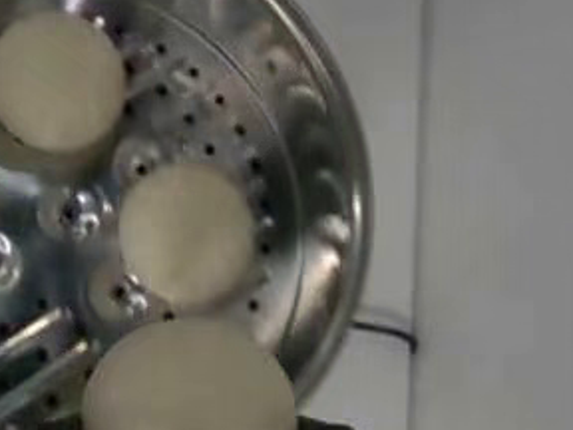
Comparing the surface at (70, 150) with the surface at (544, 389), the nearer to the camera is the surface at (70, 150).
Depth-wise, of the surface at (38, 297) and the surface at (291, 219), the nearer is the surface at (38, 297).
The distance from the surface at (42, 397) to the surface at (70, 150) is 13.5 centimetres.
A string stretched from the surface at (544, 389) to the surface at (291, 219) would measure 20.9 centimetres.
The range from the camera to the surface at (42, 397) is 32.0 centimetres.
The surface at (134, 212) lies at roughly 34.0 centimetres from the camera.
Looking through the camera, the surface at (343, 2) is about 65.7 centimetres away.
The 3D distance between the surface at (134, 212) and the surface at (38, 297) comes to 7.0 centimetres.
